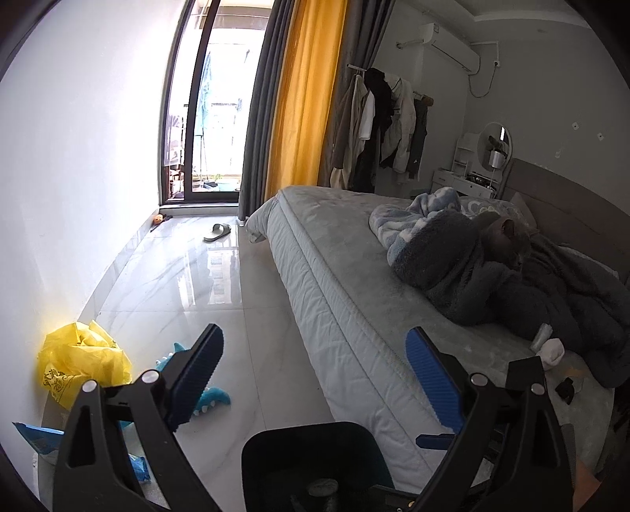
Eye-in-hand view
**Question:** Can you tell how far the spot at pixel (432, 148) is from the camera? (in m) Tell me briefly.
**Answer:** 2.14 m or so.

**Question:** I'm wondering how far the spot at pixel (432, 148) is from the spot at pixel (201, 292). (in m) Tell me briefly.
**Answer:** Looks like 2.49 m.

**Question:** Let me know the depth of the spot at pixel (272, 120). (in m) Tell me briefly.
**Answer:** Close to 1.50 m.

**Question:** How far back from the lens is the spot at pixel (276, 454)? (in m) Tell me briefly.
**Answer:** Looks like 0.29 m.

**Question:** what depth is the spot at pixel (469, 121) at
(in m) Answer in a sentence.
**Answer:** The depth is 1.98 m.

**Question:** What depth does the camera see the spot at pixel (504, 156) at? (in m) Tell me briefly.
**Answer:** 1.59 m or so.

